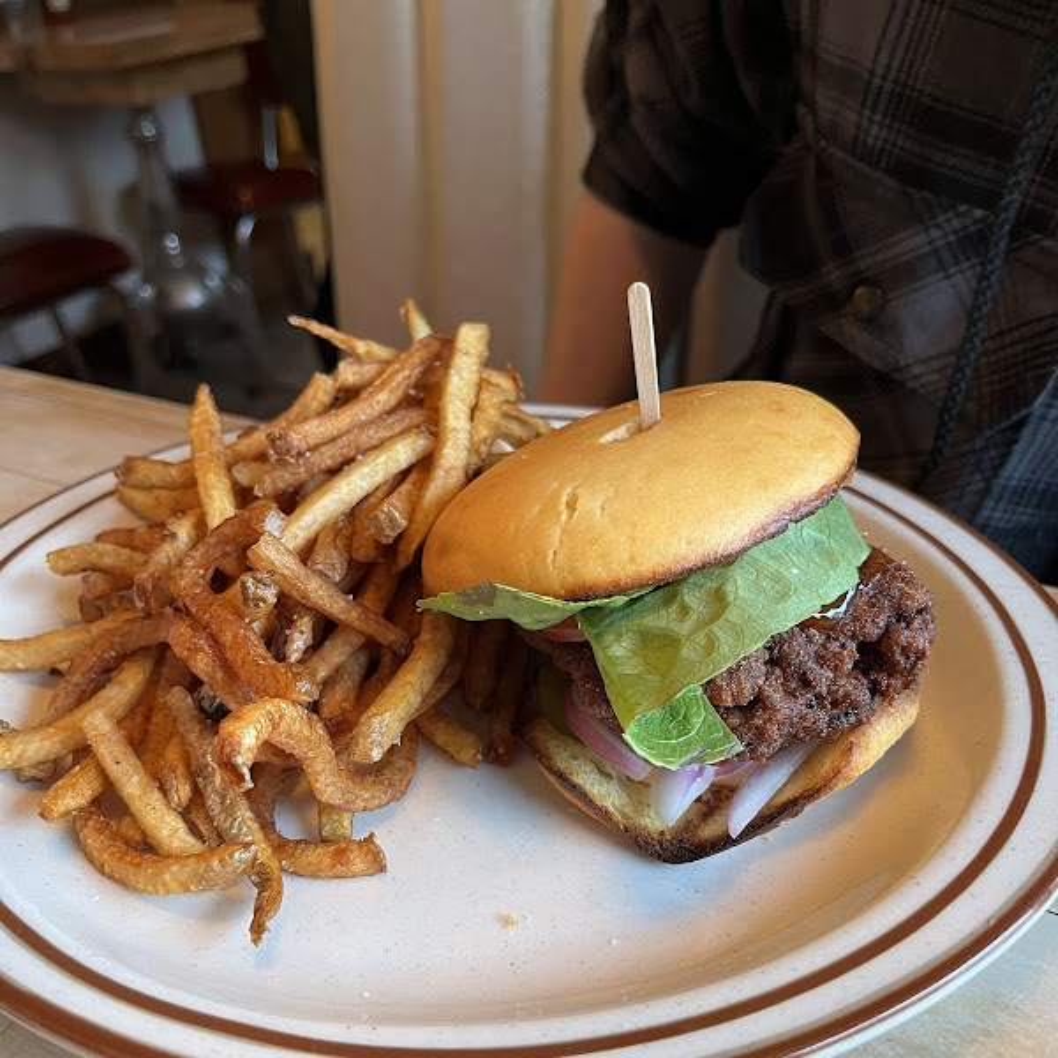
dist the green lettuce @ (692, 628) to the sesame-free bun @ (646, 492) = 0.035 meters
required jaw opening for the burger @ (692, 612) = 0.117 meters
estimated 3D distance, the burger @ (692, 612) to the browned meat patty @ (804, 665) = 0.035 meters
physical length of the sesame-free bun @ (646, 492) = 0.114 meters
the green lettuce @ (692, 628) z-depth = 0.386 meters
